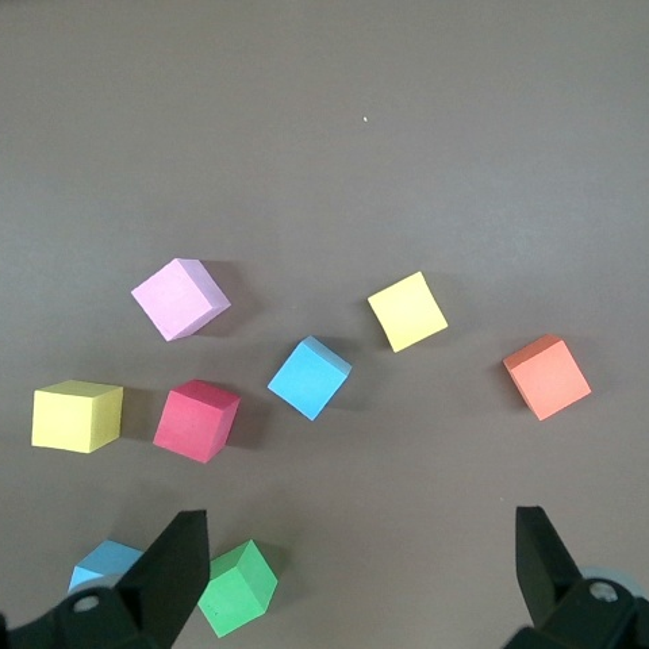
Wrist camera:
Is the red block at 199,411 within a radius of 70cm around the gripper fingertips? Yes
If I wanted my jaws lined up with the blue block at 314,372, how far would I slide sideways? Left: 6.9cm
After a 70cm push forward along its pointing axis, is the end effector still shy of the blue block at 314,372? No
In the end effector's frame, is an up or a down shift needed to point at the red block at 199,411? Down
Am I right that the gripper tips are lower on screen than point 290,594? No
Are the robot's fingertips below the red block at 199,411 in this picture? Yes
